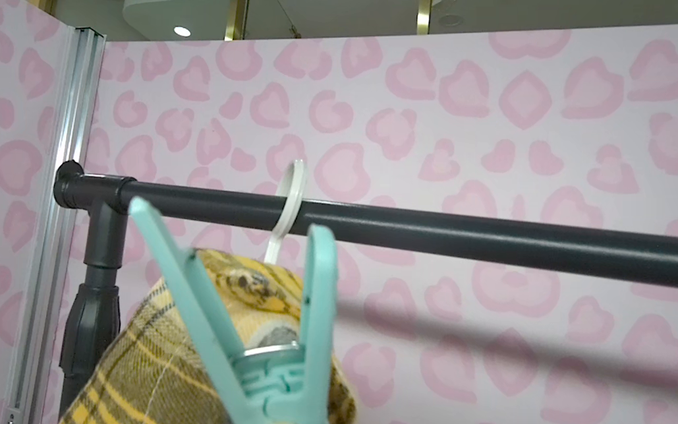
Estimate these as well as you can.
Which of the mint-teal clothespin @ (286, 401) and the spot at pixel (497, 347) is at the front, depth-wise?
The mint-teal clothespin @ (286, 401).

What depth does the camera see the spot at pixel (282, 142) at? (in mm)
Roughly 564 millimeters.

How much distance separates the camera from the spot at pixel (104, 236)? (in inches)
Roughly 10.4 inches.

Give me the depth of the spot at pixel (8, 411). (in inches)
Roughly 21.6 inches.

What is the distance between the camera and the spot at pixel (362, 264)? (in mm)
Roughly 533 millimeters.

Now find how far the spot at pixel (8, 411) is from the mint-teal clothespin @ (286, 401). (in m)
Roughly 0.668 meters.

